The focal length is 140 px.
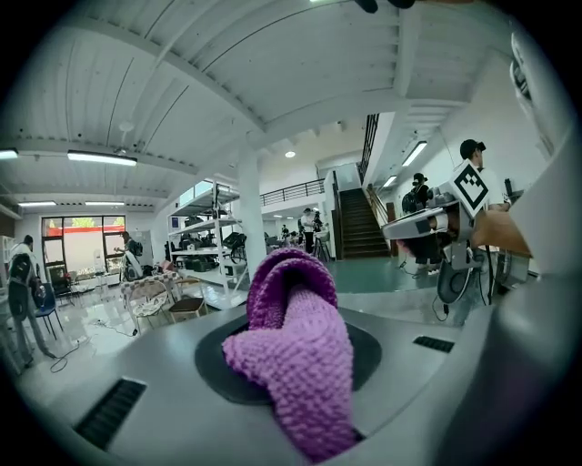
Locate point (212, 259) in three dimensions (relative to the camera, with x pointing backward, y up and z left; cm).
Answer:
(-243.9, -52.6, 151.3)

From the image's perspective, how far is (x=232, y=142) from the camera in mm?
2089

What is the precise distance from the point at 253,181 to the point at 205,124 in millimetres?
1149

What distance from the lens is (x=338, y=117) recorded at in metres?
1.432

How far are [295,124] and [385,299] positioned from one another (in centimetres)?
262.4

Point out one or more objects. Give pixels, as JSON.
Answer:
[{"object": "cloth", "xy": [296, 356]}]

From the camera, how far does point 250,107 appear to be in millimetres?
1421

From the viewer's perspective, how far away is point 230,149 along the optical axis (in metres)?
2.114

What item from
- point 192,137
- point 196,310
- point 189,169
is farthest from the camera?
point 189,169

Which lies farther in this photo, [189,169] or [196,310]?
[189,169]

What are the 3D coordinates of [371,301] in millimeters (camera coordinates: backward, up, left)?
(-1468, -865, -1023)

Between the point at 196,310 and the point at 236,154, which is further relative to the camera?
the point at 236,154

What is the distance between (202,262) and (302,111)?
116.08 inches

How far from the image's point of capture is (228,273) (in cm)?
193.2

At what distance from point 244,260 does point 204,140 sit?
7.064ft

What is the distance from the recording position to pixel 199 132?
1.617 meters

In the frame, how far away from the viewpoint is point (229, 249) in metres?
1.882

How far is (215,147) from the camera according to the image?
2.098 metres
